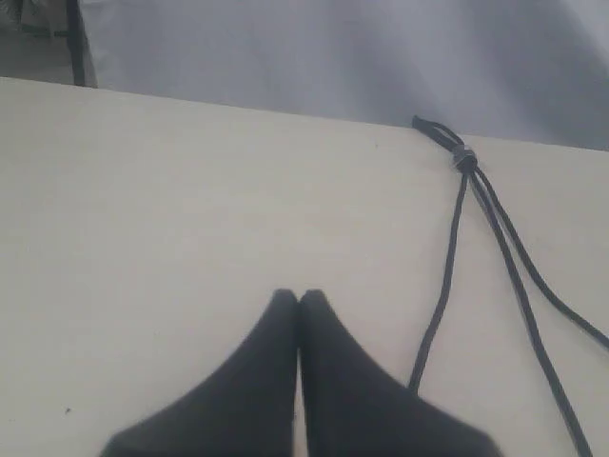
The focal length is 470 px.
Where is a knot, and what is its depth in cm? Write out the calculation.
Pixel: (463, 157)
Endpoints: (453, 161), (476, 157)
Apparent span = sqrt((476 - 453)**2 + (161 - 157)**2) = 23 px
Physical span ~ 2.9 cm
Distance from the camera = focal length * physical span / apparent span = 470 * 2.9 / 23 = 59.3 cm
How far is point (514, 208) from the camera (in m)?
0.55
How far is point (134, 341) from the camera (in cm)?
31.5
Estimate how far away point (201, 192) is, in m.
0.48
